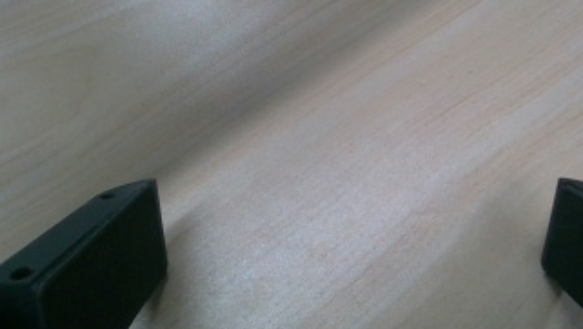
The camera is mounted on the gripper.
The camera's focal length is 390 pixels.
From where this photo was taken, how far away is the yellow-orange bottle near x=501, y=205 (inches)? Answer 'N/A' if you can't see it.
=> N/A
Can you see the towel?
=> no
